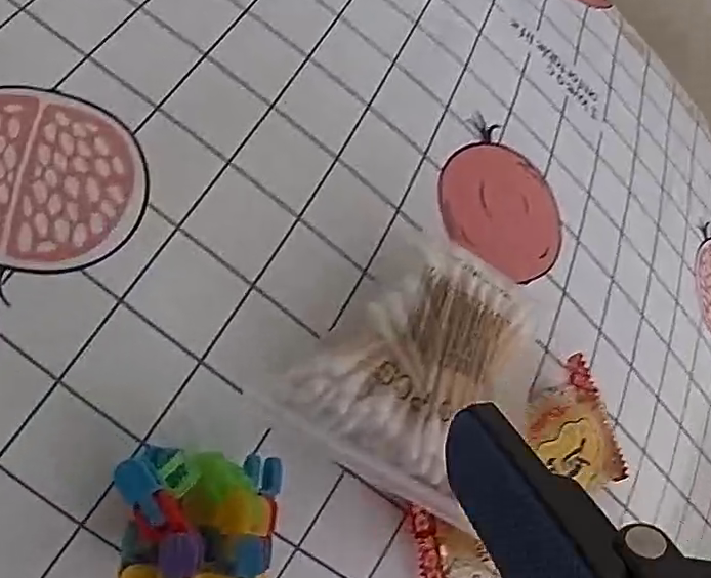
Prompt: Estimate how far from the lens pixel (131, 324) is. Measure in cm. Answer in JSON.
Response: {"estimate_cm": 16.9}

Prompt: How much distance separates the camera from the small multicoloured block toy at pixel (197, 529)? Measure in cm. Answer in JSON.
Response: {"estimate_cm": 13.7}

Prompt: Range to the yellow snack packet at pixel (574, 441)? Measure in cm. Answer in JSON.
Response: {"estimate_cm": 21.3}

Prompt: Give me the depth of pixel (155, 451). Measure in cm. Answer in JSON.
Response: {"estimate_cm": 16.2}

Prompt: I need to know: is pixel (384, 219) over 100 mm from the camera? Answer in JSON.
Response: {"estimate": true}

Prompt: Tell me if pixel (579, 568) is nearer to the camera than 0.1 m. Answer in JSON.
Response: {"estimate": true}

